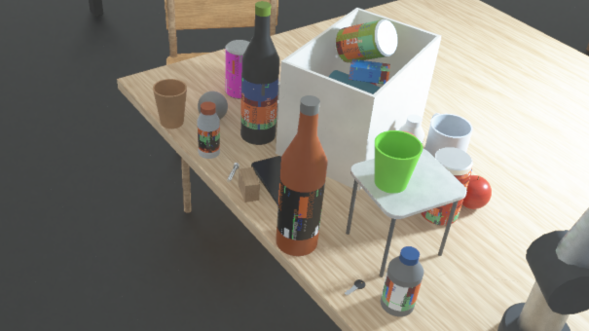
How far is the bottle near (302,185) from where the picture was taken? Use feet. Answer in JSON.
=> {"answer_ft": 3.5}
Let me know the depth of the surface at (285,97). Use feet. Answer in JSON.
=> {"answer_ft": 4.3}
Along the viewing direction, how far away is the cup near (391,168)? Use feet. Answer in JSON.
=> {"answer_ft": 3.4}
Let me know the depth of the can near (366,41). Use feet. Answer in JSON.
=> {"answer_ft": 4.4}
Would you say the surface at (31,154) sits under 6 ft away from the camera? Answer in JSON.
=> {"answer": false}
